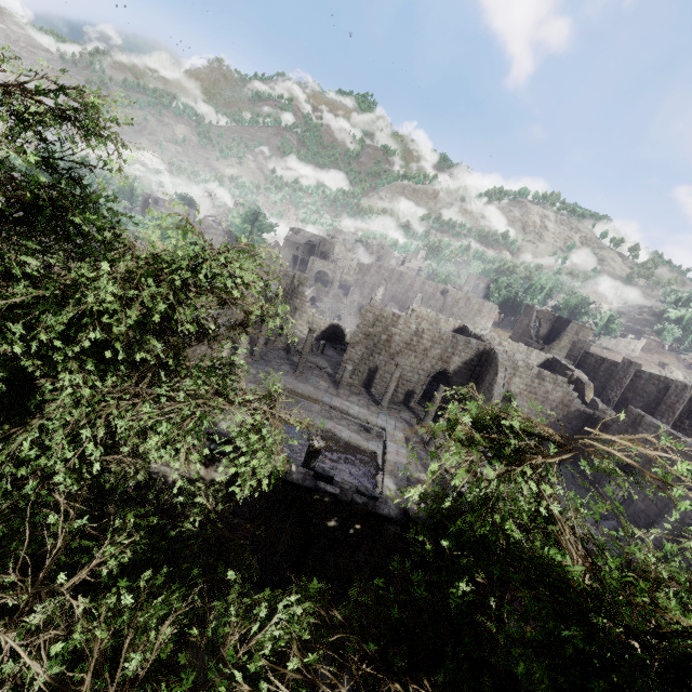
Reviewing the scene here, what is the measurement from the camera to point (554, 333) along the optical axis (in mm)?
48406

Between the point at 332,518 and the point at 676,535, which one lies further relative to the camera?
the point at 676,535

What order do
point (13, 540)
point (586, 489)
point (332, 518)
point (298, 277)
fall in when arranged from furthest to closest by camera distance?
point (298, 277), point (586, 489), point (332, 518), point (13, 540)

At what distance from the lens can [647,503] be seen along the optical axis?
20.4 meters

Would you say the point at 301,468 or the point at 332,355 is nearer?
the point at 301,468

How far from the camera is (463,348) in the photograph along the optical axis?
27.4 metres

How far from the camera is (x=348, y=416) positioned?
23.5 metres

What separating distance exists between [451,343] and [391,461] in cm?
1189

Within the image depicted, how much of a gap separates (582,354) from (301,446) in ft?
108

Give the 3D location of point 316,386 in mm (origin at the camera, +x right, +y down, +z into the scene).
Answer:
(-2225, 3034, 25891)

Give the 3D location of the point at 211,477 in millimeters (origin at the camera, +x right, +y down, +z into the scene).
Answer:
(-3641, 3554, 9359)

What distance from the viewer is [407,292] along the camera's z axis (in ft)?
246

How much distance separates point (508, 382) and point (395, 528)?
2194 cm

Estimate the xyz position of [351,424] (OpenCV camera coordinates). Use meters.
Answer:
(0.40, 5.22, 23.03)

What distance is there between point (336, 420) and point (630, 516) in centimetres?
1888

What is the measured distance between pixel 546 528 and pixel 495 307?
73990 millimetres

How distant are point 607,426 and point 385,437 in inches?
673

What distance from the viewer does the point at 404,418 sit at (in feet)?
85.7

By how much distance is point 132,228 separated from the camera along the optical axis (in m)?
38.7

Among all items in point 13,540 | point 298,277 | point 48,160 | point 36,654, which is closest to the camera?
point 36,654

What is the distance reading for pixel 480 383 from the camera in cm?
2605

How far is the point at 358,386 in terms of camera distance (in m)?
29.0

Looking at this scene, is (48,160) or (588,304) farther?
(588,304)
